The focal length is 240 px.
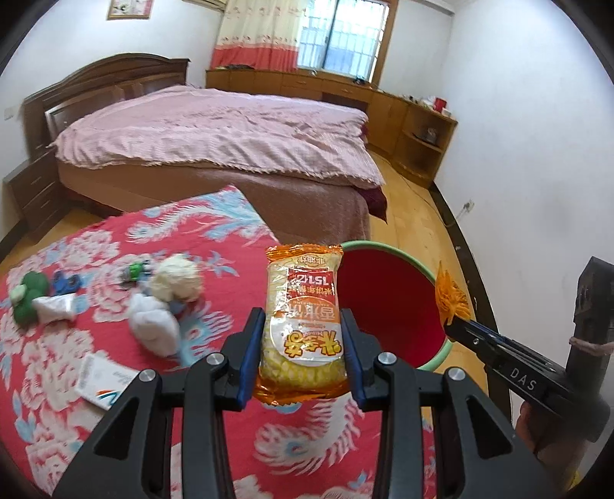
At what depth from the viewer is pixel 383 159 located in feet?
8.27

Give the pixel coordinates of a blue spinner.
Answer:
(63, 284)

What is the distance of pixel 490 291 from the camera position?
95.9cm

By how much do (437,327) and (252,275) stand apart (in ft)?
0.99

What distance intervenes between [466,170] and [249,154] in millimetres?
1649

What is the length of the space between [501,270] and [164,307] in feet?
4.49

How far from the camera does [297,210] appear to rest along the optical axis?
74.4 cm

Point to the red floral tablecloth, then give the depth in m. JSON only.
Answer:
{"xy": [115, 238], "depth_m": 0.289}

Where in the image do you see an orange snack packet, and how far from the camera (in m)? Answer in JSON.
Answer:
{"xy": [303, 319], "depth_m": 0.107}

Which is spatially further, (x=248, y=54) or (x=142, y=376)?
(x=248, y=54)

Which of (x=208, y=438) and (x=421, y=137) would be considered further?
(x=421, y=137)

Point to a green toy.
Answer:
[29, 296]

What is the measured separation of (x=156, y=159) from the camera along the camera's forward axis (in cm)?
73.3

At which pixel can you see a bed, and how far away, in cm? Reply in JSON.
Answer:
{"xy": [215, 138], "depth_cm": 77.5}

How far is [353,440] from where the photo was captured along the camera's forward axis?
162 mm

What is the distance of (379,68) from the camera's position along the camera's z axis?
2.32 metres

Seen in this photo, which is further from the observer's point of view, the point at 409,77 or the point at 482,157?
the point at 409,77

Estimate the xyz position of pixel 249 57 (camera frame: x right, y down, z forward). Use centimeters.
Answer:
(-73.9, -264.9, 229.4)

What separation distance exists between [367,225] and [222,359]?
0.78 metres

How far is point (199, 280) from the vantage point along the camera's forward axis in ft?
0.79

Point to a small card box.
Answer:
[104, 380]

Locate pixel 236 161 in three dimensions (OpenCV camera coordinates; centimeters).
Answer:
(-22.8, -31.3, 73.1)

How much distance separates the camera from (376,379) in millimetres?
73
